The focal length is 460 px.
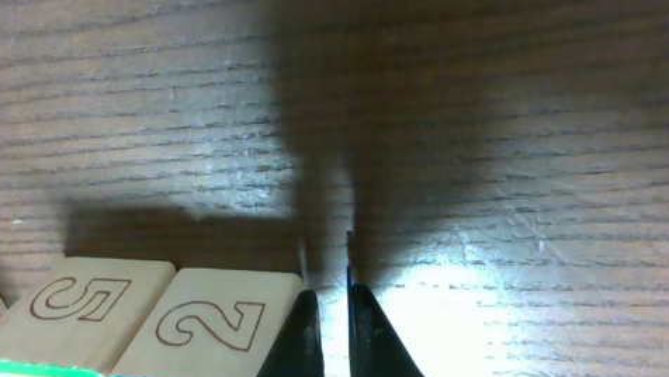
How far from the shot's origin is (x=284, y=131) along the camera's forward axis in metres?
0.09

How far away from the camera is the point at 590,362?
102 millimetres

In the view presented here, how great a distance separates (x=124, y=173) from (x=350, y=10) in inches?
2.30

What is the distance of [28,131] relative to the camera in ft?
0.31

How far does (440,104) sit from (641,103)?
32 millimetres

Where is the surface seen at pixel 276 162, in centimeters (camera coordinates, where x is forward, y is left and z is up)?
(8.9, 1.1, 0.5)

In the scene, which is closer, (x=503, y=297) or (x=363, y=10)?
(x=363, y=10)

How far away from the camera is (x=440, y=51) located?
75 mm

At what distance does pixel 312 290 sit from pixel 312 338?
2.4cm

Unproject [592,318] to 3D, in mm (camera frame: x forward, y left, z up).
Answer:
(97, -53, -27)

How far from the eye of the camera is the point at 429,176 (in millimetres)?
86

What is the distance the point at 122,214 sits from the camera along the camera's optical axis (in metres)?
0.10

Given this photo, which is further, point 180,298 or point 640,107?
point 180,298

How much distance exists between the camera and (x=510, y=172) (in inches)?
3.28

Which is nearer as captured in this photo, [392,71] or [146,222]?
[392,71]

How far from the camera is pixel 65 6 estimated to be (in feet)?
0.26

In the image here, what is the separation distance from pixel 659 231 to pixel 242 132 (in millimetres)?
79

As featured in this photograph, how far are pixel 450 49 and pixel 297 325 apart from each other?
2.07 inches

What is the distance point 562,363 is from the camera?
4.08 inches

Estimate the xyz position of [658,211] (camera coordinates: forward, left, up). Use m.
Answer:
(0.083, -0.058, -0.004)

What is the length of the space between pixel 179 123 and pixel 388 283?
5.5 centimetres
